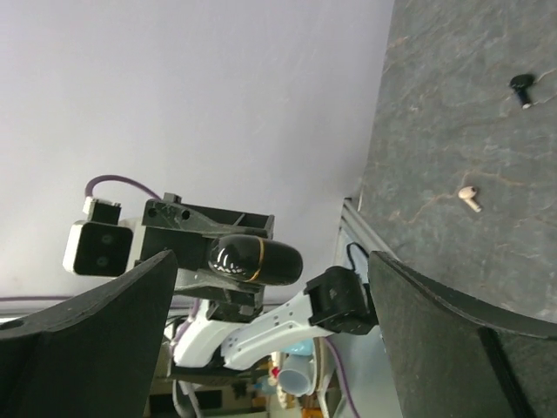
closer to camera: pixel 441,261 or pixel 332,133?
pixel 441,261
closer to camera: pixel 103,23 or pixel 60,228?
pixel 103,23
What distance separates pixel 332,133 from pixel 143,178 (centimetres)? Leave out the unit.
40.2
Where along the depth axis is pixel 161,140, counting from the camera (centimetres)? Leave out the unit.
66.8
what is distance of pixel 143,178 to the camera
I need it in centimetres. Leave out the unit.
69.2
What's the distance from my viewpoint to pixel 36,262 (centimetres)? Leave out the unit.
72.7
